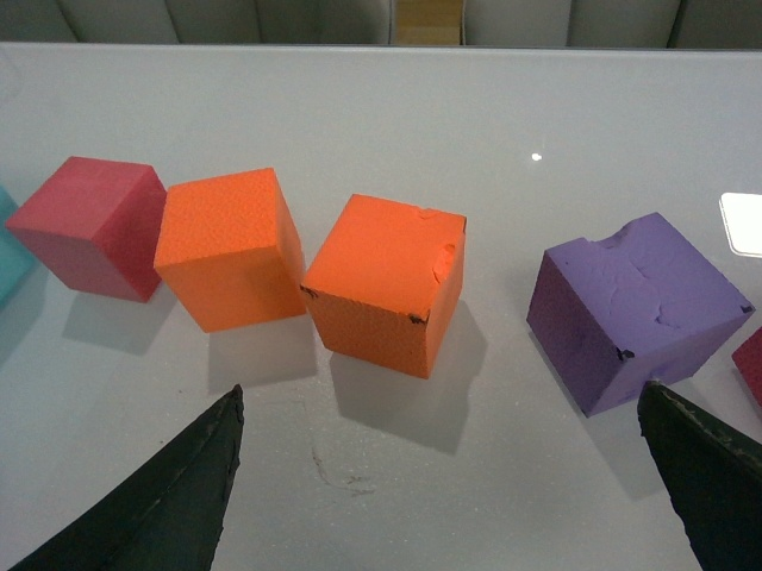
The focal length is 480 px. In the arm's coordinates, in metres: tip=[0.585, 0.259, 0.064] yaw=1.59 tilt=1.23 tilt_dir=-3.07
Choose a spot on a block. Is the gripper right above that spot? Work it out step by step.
Block: at (631, 308)
Going straight down, the gripper lands at: (436, 545)
Offset right in the picture: about 0.085 m
Offset up in the picture: about 0.070 m
Picture right, in the arm's axes = (cos(yaw), sin(yaw)) = (cos(1.59), sin(1.59)) = (-0.019, 1.000)
Picture up, in the arm's axes = (-sin(yaw), cos(yaw)) = (-1.000, -0.019)
Move = offset right * picture right + offset up * picture up = 0.085 * (-0.019, 1.000) + 0.070 * (-1.000, -0.019) = (-0.072, 0.084) m
Target = tip + move = (0.585, 0.259) + (-0.072, 0.084) = (0.513, 0.343) m
Distance to move = sqrt((-0.072)^2 + 0.084^2) = 0.111 m
Lined up (within 0.02 m)? 0.111 >= 0.02, so no
